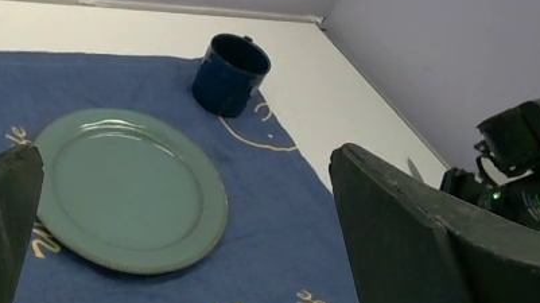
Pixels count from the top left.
how far away is the plate from the camera in this shot
Reply in plain English. The plate lies at roughly 55.4 centimeters from the camera.
Looking at the picture, what's the actual width of the dark blue mug? Reply in plain English. From the image, the width of the dark blue mug is estimated at 8.2 centimeters.
Roughly how long would you say the dark blue mug is? Reply in plain English. The estimate for the length of the dark blue mug is 12.0 centimeters.
